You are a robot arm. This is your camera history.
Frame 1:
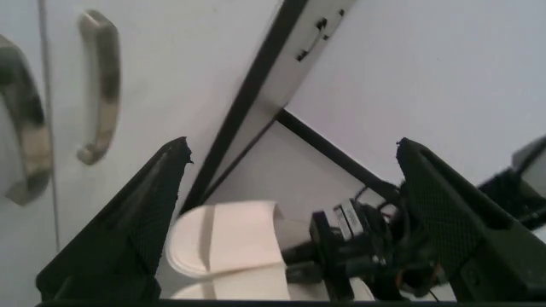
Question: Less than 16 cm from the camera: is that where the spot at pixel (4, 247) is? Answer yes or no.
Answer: No.

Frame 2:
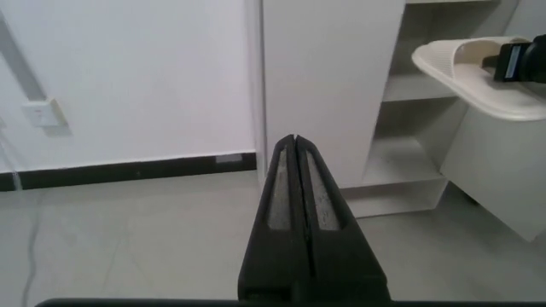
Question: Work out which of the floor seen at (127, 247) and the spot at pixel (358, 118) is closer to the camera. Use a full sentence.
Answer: From the camera's viewpoint, the closer of the floor seen at (127, 247) and the spot at pixel (358, 118) is the spot at pixel (358, 118).

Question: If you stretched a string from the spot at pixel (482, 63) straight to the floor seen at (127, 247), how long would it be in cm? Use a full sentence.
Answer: The Euclidean distance from the spot at pixel (482, 63) to the floor seen at (127, 247) measures 75.8 cm.

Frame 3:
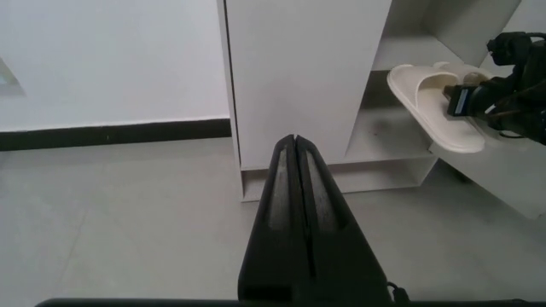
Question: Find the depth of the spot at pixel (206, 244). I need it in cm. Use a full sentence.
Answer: From the viewpoint of this photo, the spot at pixel (206, 244) is 59.0 cm away.

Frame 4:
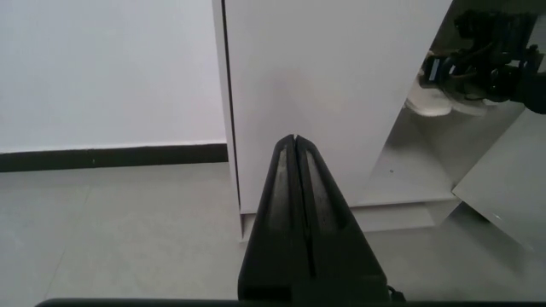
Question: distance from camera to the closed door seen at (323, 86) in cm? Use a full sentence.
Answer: The distance from the camera to the closed door seen at (323, 86) comes out to 30.4 cm.

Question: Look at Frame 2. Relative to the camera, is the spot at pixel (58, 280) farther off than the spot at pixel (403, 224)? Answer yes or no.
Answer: No.

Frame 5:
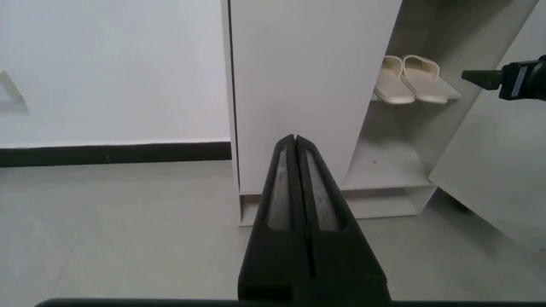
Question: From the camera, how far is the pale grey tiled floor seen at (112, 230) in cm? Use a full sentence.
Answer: Relative to the camera, the pale grey tiled floor seen at (112, 230) sits at a depth of 62.1 cm.

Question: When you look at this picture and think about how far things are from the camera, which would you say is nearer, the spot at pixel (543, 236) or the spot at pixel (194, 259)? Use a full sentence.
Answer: Looking at the spot at pixel (543, 236) and the spot at pixel (194, 259), what sits nearer the lens is the spot at pixel (543, 236).

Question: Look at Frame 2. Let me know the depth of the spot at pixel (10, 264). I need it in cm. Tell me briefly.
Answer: The spot at pixel (10, 264) sits 62.2 cm from the camera.

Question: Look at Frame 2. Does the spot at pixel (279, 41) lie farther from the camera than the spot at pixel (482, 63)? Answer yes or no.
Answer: Yes.

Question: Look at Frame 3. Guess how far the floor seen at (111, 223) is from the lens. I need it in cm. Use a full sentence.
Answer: The photo places the floor seen at (111, 223) at a depth of 61.2 cm.

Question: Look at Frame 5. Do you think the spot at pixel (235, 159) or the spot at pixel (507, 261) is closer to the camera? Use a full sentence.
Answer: Out of the spot at pixel (235, 159) and the spot at pixel (507, 261), closest to the camera is the spot at pixel (235, 159).

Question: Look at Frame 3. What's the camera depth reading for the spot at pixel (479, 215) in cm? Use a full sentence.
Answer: The scene depth at the spot at pixel (479, 215) is 66.5 cm.

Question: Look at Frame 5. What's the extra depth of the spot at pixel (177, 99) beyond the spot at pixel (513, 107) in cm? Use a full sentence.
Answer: The additional distance from the camera to the spot at pixel (177, 99), beyond the spot at pixel (513, 107), is 22.6 cm.

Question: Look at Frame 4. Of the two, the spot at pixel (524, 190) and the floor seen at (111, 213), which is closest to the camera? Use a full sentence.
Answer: Of the spot at pixel (524, 190) and the floor seen at (111, 213), the one in front from the camera's view is the spot at pixel (524, 190).

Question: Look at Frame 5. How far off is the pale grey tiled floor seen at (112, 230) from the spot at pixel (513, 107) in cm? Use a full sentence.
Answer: Going straight from the spot at pixel (513, 107) to the pale grey tiled floor seen at (112, 230) covers 80.8 cm.

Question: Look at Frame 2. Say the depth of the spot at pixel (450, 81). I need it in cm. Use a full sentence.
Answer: The scene depth at the spot at pixel (450, 81) is 32.2 cm.

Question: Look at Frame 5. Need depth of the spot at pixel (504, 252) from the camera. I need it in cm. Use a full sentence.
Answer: In camera coordinates, the spot at pixel (504, 252) has a depth of 64.5 cm.

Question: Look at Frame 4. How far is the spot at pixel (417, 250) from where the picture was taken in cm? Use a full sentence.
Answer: The spot at pixel (417, 250) appears at a camera distance of 59.1 cm.

